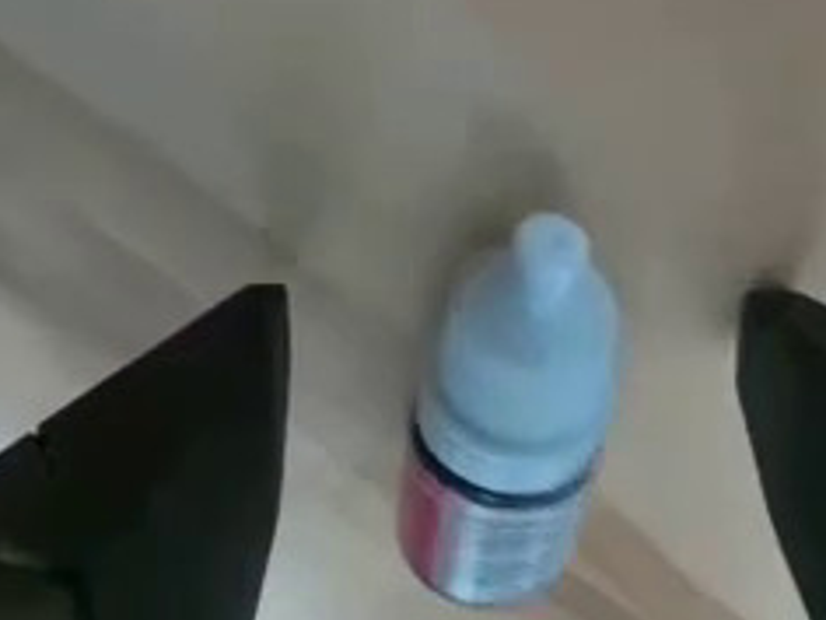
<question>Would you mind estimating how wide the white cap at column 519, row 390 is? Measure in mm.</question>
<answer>17</answer>
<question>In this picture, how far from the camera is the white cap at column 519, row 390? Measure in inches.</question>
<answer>4.1</answer>
